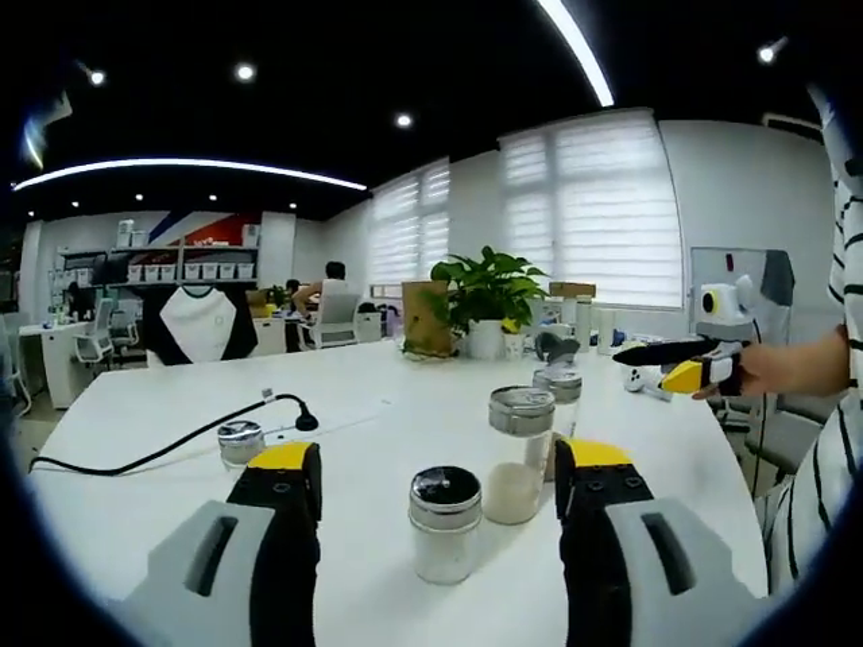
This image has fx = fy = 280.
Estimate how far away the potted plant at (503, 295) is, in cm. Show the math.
Physical span ≈ 29.4 cm
Endpoints: (448, 316), (536, 283)
Apparent span = √((536 − 448)² + (316 − 283)²) = 94 px
Distance = focal length × physical span / apparent span = 280 × 29.4 / 94 = 87.6 cm
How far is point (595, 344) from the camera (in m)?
1.122
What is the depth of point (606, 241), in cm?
202.6
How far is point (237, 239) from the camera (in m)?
3.886
